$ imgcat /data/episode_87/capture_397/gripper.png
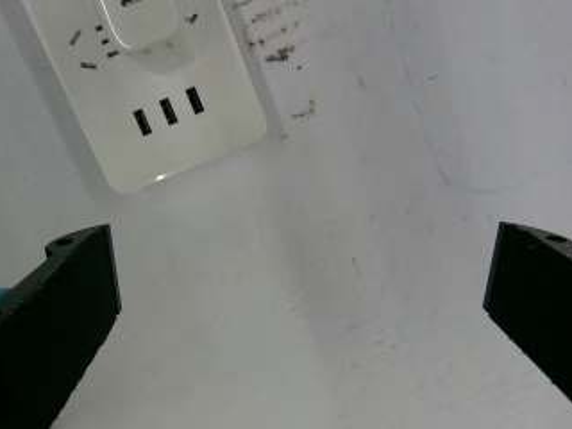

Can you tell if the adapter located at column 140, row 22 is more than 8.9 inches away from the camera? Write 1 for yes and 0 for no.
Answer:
0
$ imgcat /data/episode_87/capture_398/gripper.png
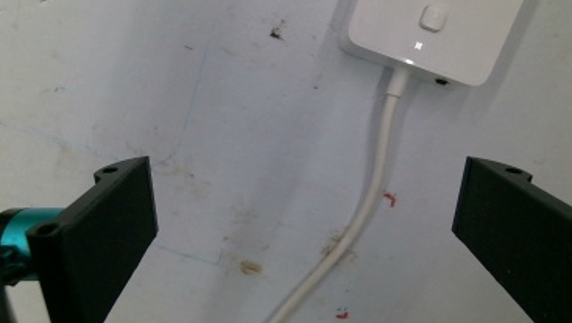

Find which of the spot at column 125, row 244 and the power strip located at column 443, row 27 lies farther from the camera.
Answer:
the power strip located at column 443, row 27
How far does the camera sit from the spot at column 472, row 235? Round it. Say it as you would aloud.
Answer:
four inches
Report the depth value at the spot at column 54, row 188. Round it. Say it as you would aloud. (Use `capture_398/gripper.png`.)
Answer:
nine inches
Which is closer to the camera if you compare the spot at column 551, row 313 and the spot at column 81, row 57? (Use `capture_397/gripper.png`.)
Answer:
the spot at column 551, row 313
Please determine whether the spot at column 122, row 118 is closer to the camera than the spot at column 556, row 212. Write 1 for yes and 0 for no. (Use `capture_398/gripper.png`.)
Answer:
0
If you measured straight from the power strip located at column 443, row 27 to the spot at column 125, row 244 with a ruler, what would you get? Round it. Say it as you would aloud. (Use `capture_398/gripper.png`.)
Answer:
eight inches
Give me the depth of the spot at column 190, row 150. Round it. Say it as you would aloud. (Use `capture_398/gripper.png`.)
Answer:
nine inches
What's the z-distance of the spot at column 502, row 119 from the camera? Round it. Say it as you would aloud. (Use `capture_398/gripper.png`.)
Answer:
nine inches
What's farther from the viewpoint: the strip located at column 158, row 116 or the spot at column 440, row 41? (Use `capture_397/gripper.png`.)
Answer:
the spot at column 440, row 41
